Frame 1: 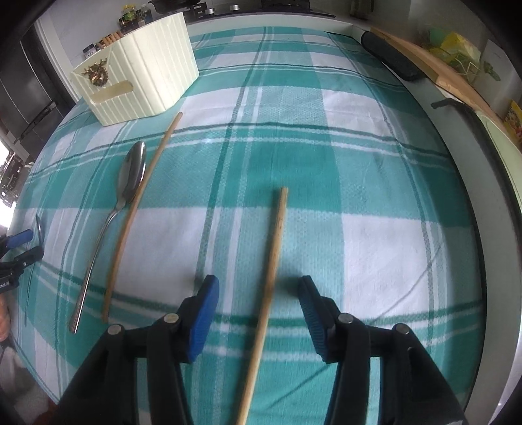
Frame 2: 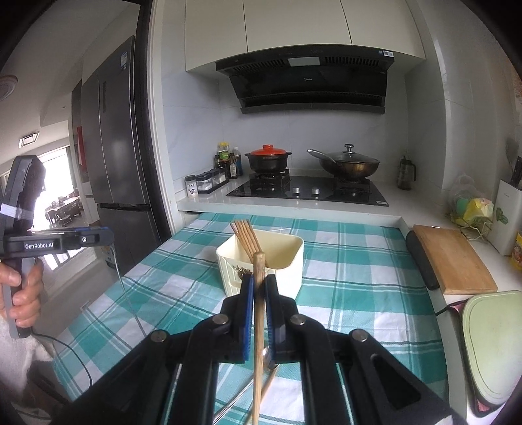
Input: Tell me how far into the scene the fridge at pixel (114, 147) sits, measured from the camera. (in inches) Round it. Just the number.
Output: 36
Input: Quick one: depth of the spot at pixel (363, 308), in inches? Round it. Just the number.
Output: 15
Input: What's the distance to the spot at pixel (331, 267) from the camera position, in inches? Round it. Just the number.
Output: 20
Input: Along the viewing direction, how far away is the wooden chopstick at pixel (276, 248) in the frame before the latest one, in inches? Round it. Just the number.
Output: 5
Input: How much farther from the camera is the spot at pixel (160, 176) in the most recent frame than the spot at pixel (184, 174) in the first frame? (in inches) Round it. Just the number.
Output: 27
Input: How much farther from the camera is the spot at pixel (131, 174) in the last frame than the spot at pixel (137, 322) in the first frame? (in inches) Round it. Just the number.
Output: 33
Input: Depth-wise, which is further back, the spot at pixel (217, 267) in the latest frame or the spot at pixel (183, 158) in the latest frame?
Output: spot at pixel (183, 158) in the latest frame
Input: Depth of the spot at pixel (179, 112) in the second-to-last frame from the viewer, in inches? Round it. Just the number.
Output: 8
